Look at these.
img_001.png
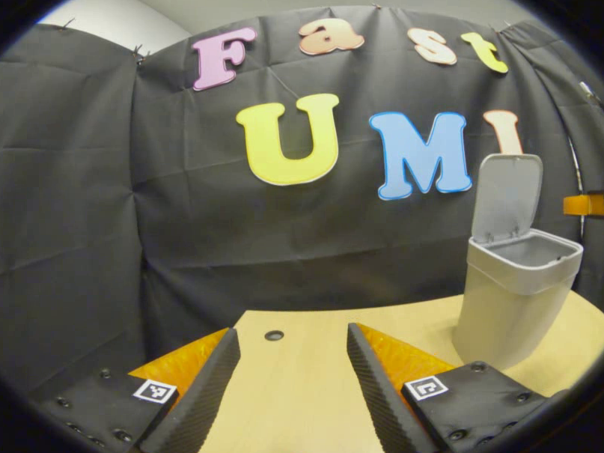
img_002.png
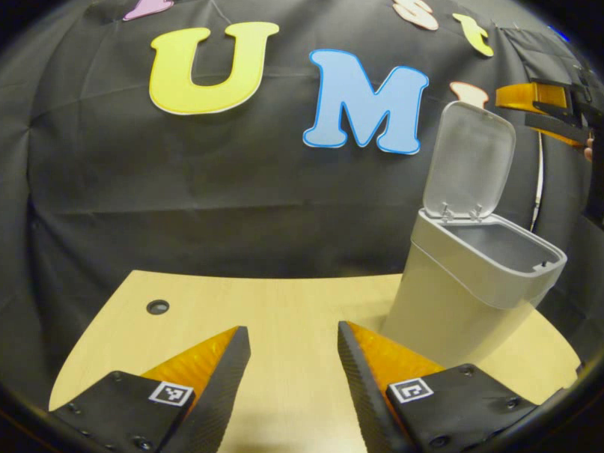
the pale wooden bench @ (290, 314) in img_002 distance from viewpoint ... 17.0 inches
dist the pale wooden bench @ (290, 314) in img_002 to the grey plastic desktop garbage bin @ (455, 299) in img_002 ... 11.9 inches
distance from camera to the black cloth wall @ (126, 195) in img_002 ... 17.9 inches
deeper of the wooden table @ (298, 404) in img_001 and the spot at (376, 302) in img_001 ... the spot at (376, 302) in img_001
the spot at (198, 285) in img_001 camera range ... 31.1 inches
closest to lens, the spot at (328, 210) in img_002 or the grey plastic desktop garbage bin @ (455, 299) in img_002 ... the grey plastic desktop garbage bin @ (455, 299) in img_002
